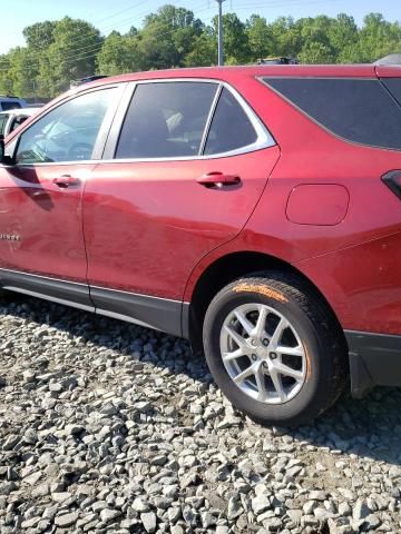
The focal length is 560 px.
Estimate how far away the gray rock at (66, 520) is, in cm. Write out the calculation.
Endpoints: (54, 523), (78, 516)
Actual size: about 10.3 cm
Size in the image = sqrt((78 - 54)^2 + (523 - 516)^2) = 25 px
Depth = focal length * actual size / size in the image = 560 * 10.3 / 25 = 230.7 cm
